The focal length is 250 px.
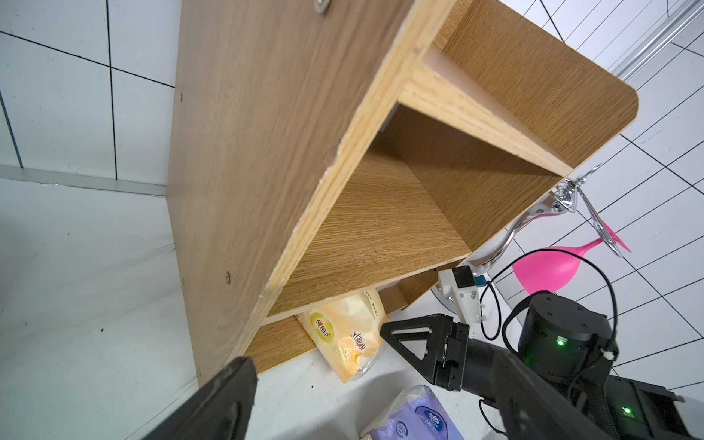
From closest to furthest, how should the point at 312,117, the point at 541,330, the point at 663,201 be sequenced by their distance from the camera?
the point at 312,117 → the point at 541,330 → the point at 663,201

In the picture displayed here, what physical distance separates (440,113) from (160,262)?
1.144 feet

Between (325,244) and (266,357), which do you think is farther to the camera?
(266,357)

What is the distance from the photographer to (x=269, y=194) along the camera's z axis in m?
0.118

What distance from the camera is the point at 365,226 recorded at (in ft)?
0.879

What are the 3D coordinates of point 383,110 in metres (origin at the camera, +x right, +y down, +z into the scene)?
(0.010, -0.031, 0.075)

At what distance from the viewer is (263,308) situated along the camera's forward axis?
0.144 metres

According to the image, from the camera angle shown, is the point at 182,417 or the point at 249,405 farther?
the point at 249,405

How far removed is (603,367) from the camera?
188 mm

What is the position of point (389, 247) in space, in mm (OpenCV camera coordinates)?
(41, 28, 265)

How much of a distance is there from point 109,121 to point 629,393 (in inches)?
22.34

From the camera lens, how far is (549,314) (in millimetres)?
221

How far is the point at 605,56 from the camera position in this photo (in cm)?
51.2

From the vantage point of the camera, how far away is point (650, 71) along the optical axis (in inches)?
20.58

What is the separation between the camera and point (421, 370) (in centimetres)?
24.6

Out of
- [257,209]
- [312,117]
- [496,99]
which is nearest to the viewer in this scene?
[312,117]

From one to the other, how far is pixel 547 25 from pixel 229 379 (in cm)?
62.1

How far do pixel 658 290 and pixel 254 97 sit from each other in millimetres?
812

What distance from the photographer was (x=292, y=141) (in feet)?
0.329

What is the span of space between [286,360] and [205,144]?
227 mm

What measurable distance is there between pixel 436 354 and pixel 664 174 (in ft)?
2.185

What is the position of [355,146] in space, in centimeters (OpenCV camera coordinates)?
(0.1, -2.2, 8.2)

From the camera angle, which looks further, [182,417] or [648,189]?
[648,189]
